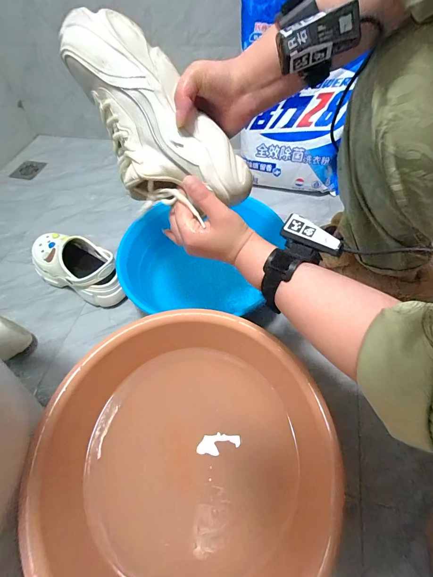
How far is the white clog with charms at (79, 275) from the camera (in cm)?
64.6
